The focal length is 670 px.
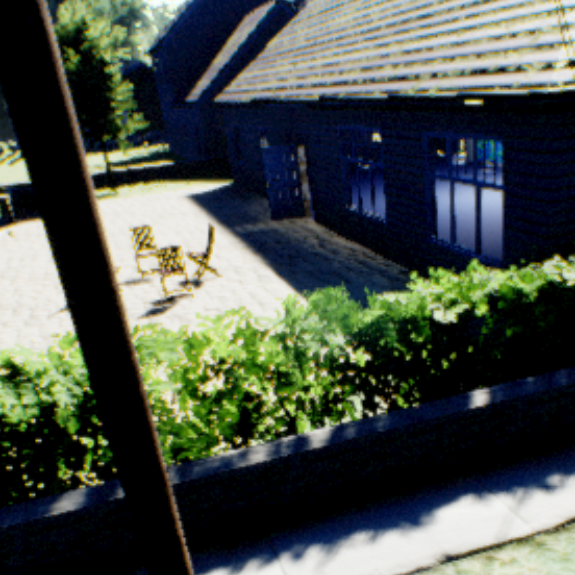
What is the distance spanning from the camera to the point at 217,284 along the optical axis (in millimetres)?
15871

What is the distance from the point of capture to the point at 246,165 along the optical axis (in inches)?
1191

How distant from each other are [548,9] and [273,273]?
7.78 metres

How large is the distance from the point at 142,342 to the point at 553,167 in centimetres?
643

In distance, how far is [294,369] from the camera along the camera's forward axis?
667 centimetres

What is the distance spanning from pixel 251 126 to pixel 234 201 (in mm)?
2838

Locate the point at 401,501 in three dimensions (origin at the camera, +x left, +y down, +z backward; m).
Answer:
(-1.14, 2.13, -6.29)

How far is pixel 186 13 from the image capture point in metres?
47.8

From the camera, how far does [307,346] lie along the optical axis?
6.75m

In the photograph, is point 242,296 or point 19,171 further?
point 19,171

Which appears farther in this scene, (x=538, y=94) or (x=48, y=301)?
(x=48, y=301)

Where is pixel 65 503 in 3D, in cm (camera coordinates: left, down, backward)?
(194, 192, -579)

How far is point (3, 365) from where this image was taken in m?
6.72

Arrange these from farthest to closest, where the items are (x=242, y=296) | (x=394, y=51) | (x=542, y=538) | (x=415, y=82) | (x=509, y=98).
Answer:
(x=394, y=51) > (x=242, y=296) > (x=415, y=82) > (x=509, y=98) > (x=542, y=538)

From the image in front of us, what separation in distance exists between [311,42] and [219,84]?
16.3 meters

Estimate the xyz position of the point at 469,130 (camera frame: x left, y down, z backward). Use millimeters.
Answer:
(-3100, -2501, -11756)

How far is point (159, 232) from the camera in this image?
23256mm

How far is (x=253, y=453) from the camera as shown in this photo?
6185 mm

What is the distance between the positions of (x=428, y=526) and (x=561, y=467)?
1.70 m

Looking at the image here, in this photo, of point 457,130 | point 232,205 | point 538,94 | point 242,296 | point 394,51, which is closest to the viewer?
point 538,94

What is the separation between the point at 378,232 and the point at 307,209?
6.37m

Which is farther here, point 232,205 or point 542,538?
point 232,205

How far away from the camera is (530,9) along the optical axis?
11546 mm
